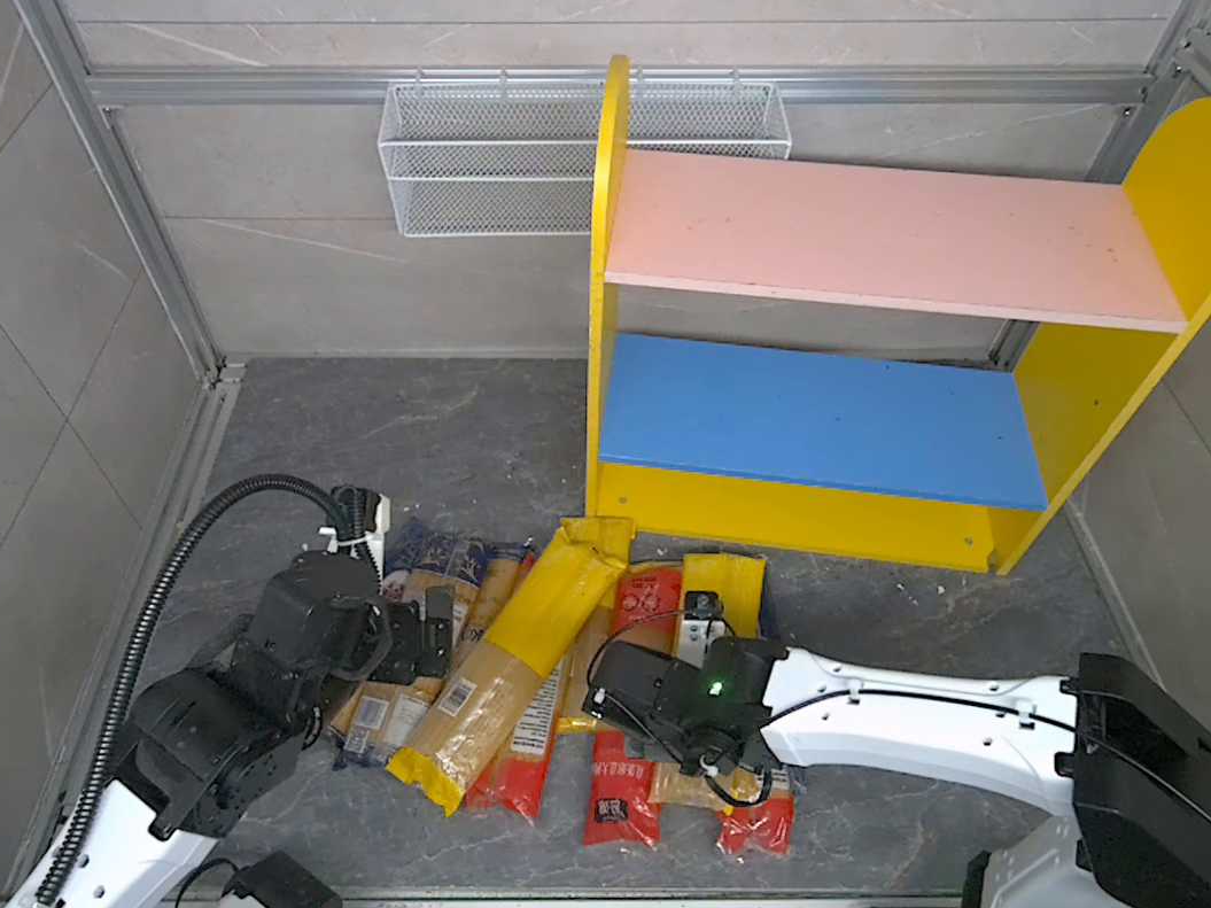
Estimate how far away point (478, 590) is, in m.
0.951
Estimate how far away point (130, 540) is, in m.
1.092
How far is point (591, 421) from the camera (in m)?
0.897
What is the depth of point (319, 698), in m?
0.522
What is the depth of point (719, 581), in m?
0.905
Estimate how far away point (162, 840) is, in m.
0.433
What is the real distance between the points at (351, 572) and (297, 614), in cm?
4.8
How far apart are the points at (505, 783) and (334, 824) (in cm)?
17.8
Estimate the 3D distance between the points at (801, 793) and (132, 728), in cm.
61.4
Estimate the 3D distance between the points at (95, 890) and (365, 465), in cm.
71.7
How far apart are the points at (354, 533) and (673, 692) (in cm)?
26.2
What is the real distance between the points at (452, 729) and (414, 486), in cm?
35.8
